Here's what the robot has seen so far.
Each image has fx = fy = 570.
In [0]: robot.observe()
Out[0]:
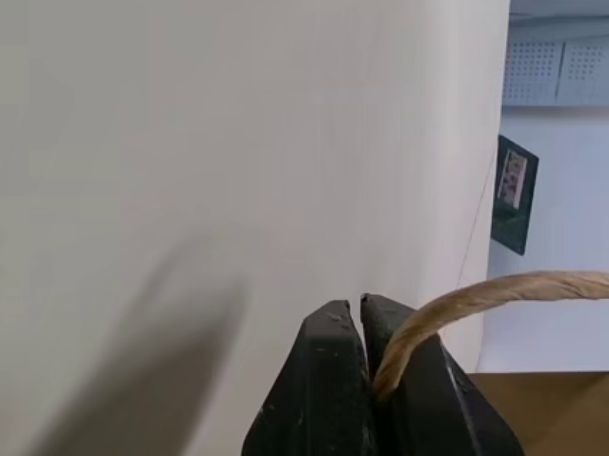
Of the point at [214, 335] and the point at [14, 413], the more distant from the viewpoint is the point at [214, 335].
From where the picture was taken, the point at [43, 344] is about 0.081m away.
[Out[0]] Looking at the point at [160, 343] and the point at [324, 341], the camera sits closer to the point at [324, 341].
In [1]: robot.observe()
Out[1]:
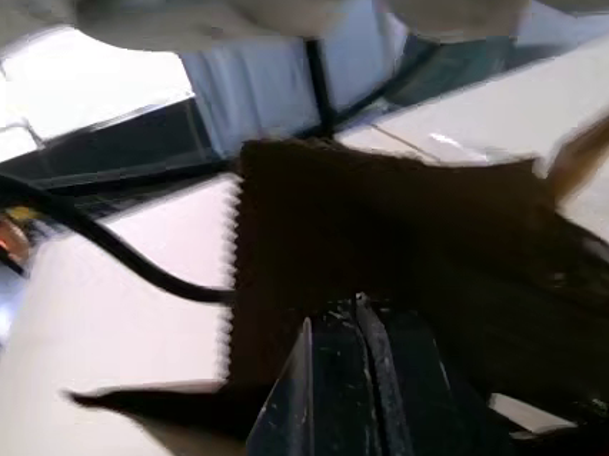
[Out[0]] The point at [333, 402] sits 0.065m from the camera.
